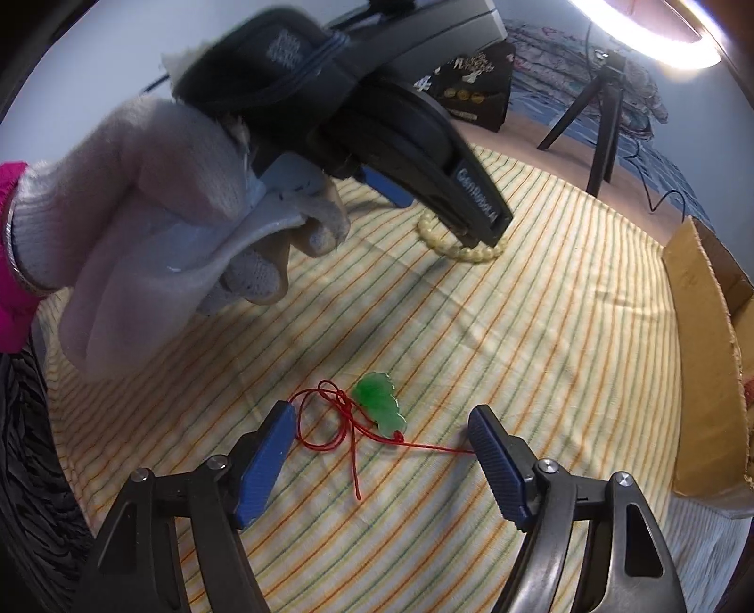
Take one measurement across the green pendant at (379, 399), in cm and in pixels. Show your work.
Real size ≈ 3.1 cm
Edge pixels: (362, 376), (403, 431)
Apparent size = √((403 − 362)² + (431 − 376)²) = 69 px
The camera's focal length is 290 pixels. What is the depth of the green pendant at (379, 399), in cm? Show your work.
Depth = focal length × real size ÷ apparent size = 290 × 3.1 ÷ 69 = 13.0 cm
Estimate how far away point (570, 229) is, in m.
0.194
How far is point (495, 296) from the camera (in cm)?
15.6
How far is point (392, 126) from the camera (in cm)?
6.2
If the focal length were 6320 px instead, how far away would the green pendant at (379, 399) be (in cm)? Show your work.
Depth = focal length × real size ÷ apparent size = 6320 × 3.1 ÷ 69 = 283.9 cm
